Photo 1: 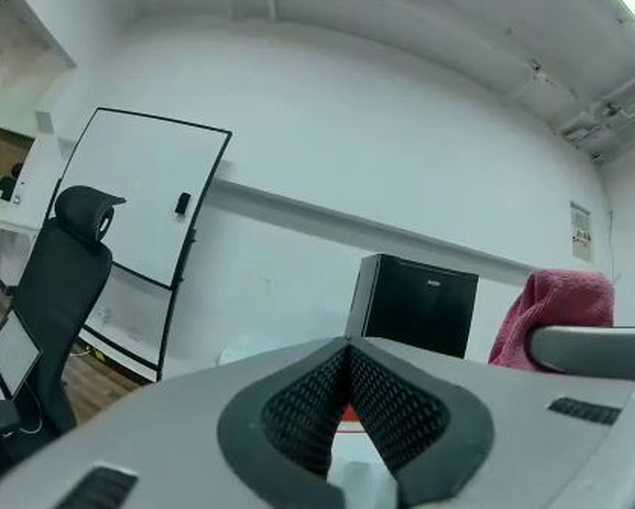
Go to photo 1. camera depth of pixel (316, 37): 136 centimeters.
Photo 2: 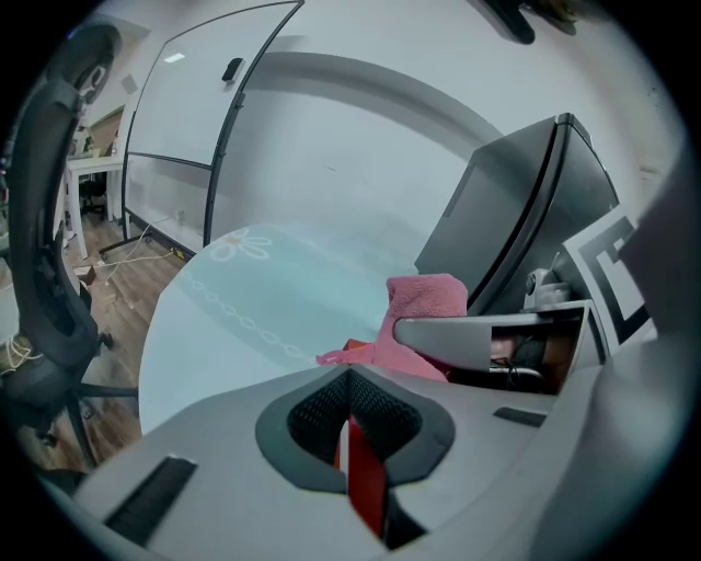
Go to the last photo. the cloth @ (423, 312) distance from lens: 12 centimeters.
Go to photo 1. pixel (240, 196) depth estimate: 138 centimeters.
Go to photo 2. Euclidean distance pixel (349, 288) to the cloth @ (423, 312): 18 centimeters.
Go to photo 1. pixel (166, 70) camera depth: 130 centimeters.
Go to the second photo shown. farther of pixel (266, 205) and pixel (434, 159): Pixel (266, 205).
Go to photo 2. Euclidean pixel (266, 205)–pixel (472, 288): 94 centimeters.
